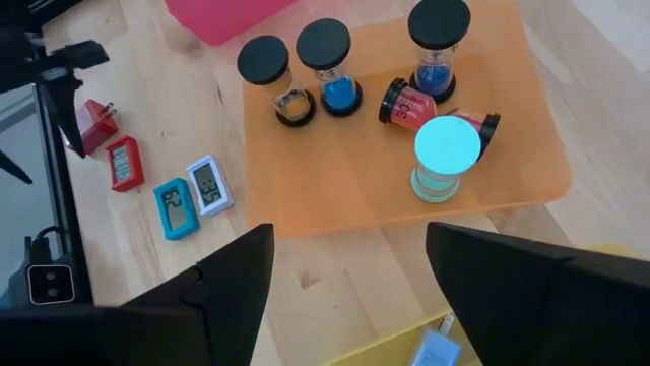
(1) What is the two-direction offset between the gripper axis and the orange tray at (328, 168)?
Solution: Left: 0.5cm / down: 5.5cm.
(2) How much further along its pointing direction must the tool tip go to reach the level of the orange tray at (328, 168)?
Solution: About 23.7cm.
